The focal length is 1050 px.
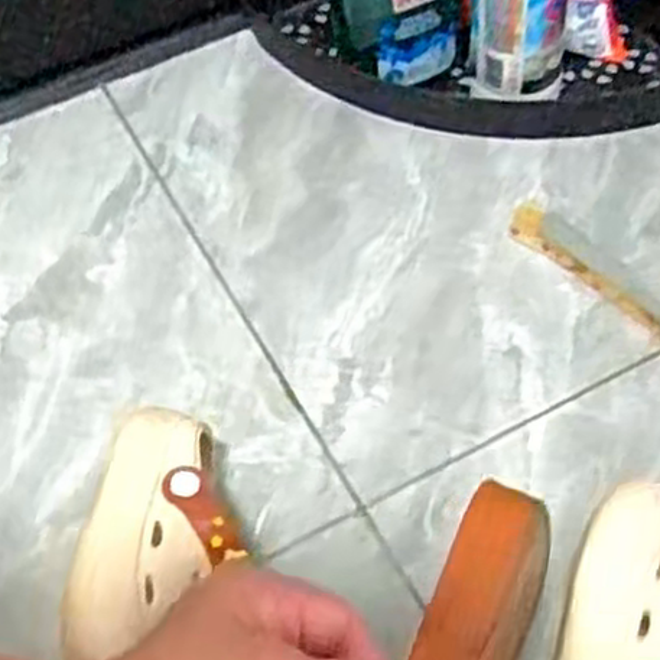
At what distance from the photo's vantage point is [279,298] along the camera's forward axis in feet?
2.200

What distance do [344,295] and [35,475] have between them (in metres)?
0.212

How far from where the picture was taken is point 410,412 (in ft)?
1.999

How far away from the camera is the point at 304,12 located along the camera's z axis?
31.03 inches

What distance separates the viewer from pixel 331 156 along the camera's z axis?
0.745 m

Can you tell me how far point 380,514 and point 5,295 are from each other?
294 millimetres

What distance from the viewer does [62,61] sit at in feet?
2.628

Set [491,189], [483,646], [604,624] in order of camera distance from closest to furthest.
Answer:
1. [483,646]
2. [604,624]
3. [491,189]

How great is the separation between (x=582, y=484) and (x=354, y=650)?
24.5cm

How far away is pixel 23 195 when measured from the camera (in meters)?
0.751

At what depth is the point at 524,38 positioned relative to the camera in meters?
0.666

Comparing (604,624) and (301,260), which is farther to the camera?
(301,260)

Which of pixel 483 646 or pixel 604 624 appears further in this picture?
pixel 604 624

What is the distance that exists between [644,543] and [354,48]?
1.389 feet

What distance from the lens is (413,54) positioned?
73.2 cm

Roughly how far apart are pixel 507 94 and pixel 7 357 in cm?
35.8

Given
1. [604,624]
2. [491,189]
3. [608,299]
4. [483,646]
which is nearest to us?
[483,646]

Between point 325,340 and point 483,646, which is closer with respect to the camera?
point 483,646

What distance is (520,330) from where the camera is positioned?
630 millimetres

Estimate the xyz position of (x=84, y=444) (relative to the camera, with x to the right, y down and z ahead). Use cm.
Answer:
(-14.2, 6.7, 61.9)

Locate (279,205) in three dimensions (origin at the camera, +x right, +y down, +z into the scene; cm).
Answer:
(-3.3, -8.3, 72.1)

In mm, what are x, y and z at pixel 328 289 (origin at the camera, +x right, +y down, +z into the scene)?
(0, -25, 666)

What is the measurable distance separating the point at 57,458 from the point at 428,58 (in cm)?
36.3
